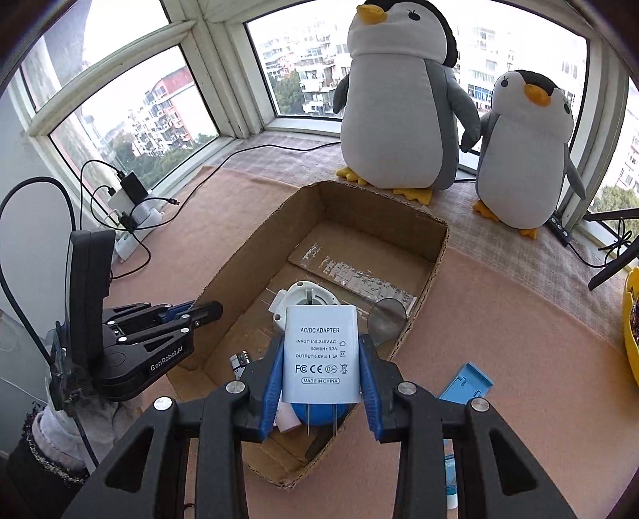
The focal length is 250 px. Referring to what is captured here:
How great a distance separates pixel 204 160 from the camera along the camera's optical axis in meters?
0.508

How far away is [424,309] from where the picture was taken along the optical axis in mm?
231

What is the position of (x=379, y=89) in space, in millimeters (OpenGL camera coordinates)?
(69, 221, -221)

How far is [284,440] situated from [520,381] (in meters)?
0.232

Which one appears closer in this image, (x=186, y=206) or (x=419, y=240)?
(x=419, y=240)

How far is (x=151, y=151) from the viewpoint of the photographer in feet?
1.369

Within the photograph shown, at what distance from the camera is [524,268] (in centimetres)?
22.6

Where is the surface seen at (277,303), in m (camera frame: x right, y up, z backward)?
(-0.039, -0.023, -0.221)

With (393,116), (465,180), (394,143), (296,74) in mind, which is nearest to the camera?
(393,116)

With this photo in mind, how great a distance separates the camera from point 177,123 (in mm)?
433

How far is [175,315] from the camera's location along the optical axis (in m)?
0.184

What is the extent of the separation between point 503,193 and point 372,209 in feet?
0.565

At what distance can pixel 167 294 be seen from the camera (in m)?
0.312

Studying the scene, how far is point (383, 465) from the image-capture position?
0.529 ft

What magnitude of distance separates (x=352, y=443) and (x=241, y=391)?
0.159 m

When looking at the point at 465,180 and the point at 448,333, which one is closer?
the point at 448,333

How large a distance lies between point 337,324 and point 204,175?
20.67 inches

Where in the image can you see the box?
(435, 255)
